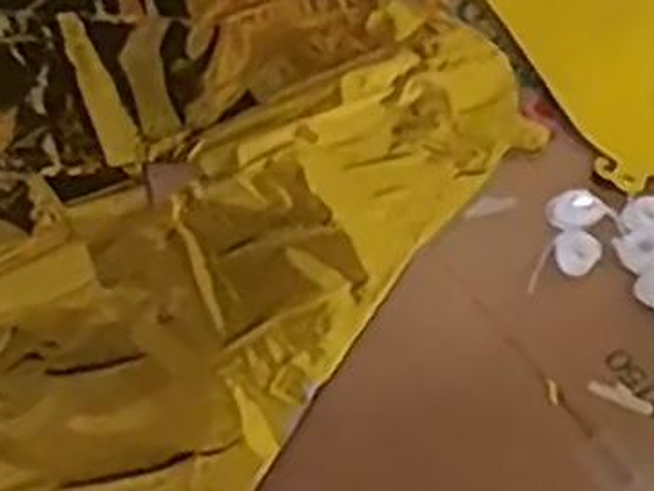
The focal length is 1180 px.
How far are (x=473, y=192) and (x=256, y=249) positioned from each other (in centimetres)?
10.9

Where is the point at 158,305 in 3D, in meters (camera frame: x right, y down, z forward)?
(-0.075, 0.026, 0.523)

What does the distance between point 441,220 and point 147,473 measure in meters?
0.18

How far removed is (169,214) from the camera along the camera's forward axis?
1.805 ft

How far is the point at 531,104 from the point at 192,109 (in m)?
0.17

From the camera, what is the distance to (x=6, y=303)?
20.82 inches

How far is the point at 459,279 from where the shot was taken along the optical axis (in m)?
0.54

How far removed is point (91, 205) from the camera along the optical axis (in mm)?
554

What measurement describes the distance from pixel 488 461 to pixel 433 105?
185 mm

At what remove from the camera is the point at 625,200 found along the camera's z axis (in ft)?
1.84

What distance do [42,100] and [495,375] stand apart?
0.26 meters

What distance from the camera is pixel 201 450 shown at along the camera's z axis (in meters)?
0.49

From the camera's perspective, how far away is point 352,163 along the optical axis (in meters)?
0.57

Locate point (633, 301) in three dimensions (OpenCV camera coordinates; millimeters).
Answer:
(136, 25, 538)

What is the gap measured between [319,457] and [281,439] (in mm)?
17

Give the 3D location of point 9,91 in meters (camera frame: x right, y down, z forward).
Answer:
(-0.161, -0.078, 0.590)

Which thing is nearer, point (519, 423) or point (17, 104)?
point (519, 423)

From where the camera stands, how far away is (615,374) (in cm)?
52.0

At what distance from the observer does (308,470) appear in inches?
19.12

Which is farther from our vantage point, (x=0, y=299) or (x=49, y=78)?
(x=49, y=78)
